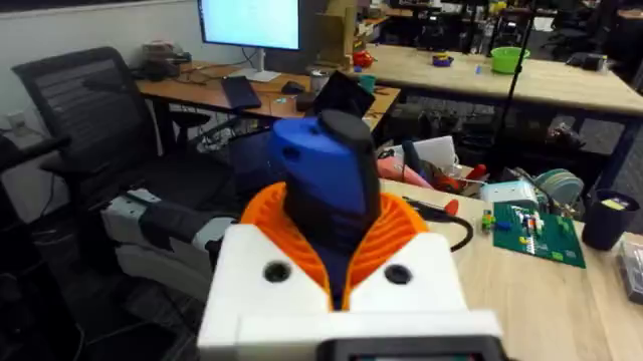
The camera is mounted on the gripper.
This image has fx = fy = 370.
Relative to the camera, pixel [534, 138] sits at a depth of 94.3 in.
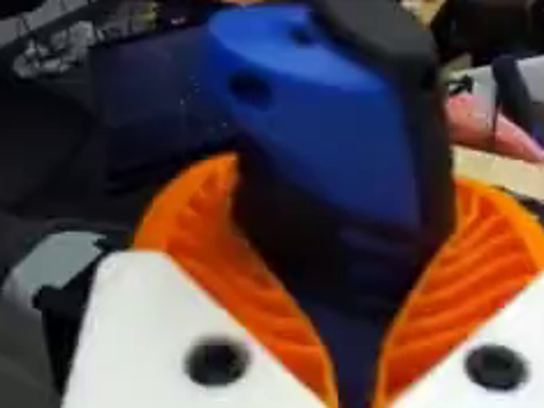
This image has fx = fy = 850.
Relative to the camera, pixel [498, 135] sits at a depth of 41.8 in.
